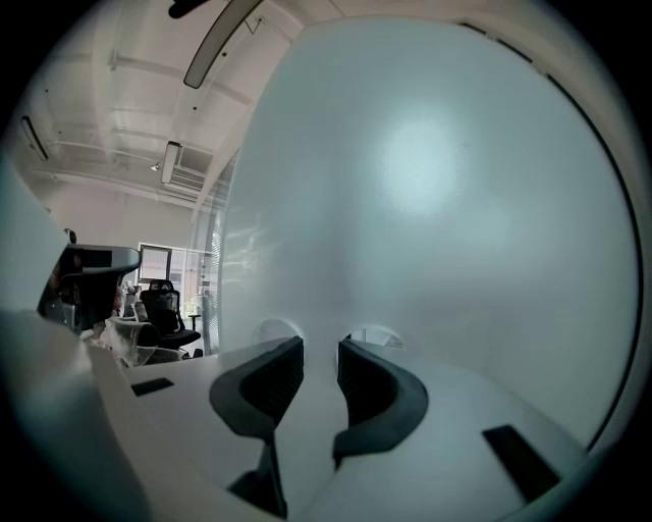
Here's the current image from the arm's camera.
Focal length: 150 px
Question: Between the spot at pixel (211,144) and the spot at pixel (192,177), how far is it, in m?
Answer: 0.87 m.

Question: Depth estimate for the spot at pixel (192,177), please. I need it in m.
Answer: 2.52 m.

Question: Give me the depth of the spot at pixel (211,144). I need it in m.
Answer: 2.24 m.

